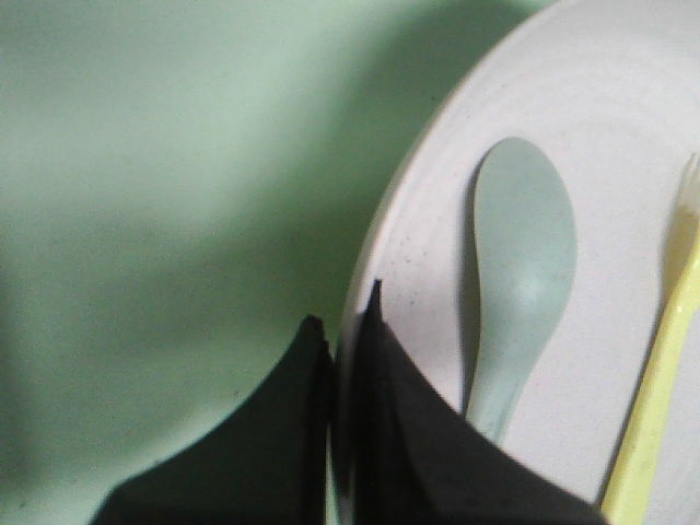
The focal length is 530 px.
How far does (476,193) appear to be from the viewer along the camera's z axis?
0.167 m

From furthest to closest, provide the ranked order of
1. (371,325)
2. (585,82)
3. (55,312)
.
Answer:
(585,82) → (55,312) → (371,325)

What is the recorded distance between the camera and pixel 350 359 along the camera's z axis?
0.112 m

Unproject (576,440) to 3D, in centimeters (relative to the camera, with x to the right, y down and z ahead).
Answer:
(8.4, 7.5, 20.0)

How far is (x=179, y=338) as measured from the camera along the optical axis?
0.145m

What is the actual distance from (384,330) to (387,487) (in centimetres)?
4.1

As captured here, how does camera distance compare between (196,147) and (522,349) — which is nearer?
(196,147)

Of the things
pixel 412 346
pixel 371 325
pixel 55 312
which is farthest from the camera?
pixel 412 346

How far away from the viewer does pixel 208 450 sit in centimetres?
6.8

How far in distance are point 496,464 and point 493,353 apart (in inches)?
4.40

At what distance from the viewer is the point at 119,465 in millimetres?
136

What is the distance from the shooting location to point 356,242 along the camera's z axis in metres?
0.177

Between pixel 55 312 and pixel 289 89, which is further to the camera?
pixel 289 89

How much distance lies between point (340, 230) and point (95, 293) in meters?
0.074

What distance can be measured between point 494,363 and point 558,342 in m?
0.032

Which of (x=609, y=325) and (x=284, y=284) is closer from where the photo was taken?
(x=284, y=284)

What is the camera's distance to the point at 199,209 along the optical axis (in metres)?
0.148

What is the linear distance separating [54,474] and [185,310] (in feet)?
0.157

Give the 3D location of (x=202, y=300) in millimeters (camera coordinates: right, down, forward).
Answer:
(-41, 17, 148)

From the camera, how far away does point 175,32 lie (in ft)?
0.474

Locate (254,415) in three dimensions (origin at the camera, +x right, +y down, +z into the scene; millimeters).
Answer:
(-14, 26, 79)

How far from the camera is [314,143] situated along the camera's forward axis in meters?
0.168

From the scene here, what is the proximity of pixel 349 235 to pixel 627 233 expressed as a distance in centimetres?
11.0
